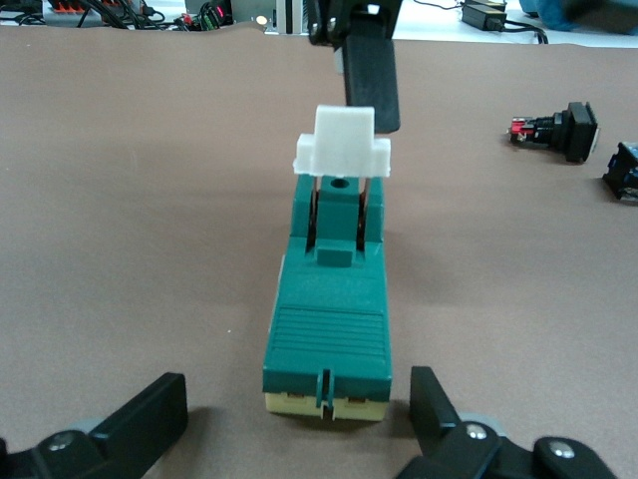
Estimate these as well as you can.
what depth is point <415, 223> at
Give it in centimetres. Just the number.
24.2
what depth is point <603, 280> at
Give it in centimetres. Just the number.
20.7
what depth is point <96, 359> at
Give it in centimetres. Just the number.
16.0
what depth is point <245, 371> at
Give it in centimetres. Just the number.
15.8
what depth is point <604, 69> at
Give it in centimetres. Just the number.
53.3
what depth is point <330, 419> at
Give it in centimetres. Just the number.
14.3
